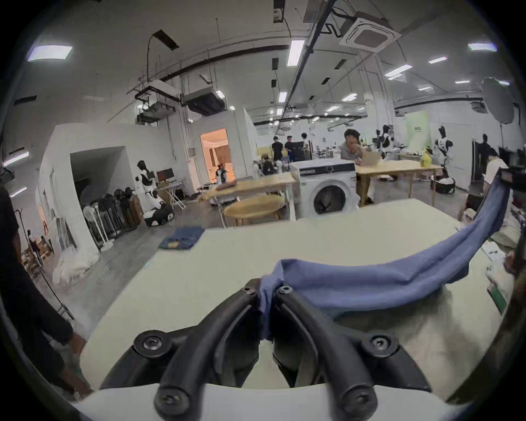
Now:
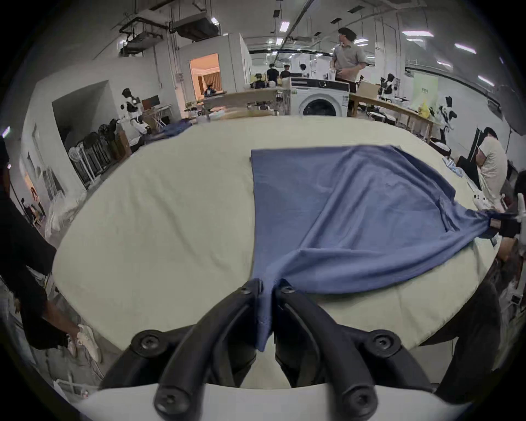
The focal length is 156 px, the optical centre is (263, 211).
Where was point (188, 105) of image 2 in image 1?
[200, 198]
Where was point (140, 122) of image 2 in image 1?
[155, 196]
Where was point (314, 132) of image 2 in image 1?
[332, 257]
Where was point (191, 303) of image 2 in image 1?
out of view
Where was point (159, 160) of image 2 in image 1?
[178, 293]
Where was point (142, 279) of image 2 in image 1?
out of view
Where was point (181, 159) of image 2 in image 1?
[201, 302]
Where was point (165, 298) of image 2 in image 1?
out of view
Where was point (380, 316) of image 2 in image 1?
out of view
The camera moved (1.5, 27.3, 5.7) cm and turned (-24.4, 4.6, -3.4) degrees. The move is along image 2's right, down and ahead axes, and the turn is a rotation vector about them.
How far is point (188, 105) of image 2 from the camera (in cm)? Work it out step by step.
Same point in image 1: (200, 198)
Lens distortion: too large to triangulate
Depth ≈ 117.4 cm
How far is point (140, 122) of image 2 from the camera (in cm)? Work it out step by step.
Same point in image 1: (155, 196)
Lens distortion: too large to triangulate
Depth ≈ 232.3 cm
